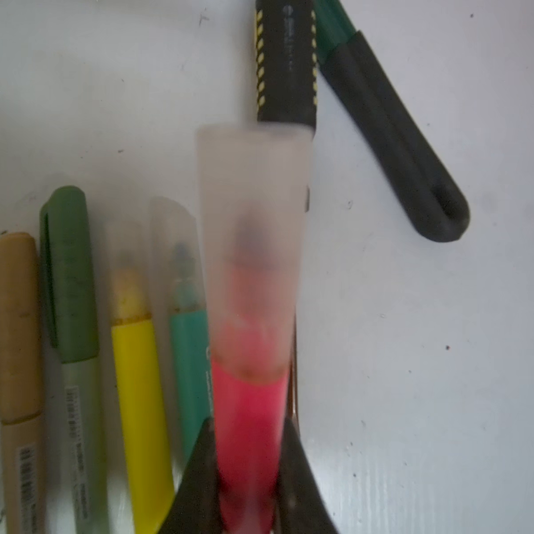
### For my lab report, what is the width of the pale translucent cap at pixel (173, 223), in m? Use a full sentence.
The pale translucent cap at pixel (173, 223) has a width of 0.018 m.

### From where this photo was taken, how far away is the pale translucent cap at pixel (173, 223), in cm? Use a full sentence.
From where the picture was taken, the pale translucent cap at pixel (173, 223) is about 12.5 cm away.

